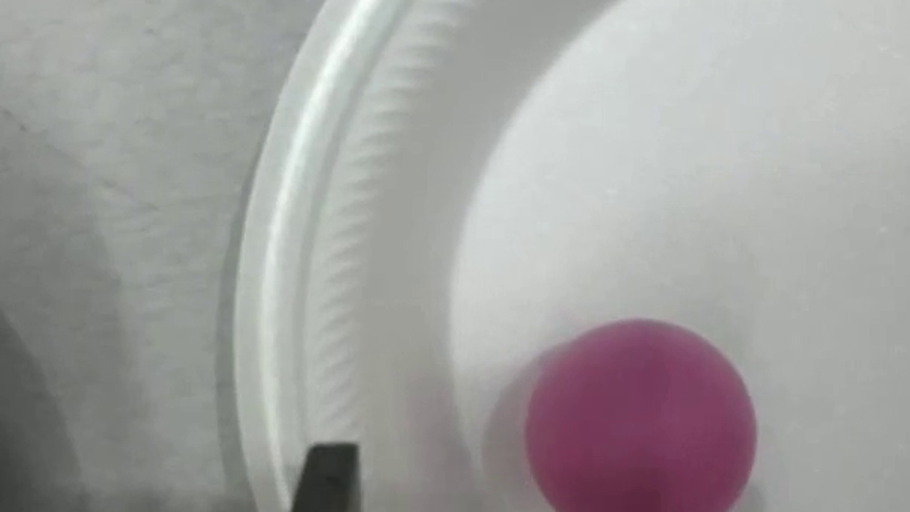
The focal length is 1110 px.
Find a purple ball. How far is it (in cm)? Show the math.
Location: (639, 431)
Endpoints: (533, 469), (749, 397)
Size in pixels = sqrt((749 - 533)**2 + (469 - 397)**2) = 228 px
Physical size ~ 4.1 cm
Depth = focal length * physical size / size in pixels = 1110 * 4.1 / 228 = 20.0 cm
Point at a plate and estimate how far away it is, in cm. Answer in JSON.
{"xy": [874, 80], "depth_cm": 20.4}
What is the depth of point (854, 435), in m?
0.222
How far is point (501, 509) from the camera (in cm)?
21.8
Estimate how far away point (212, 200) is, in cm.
20.1
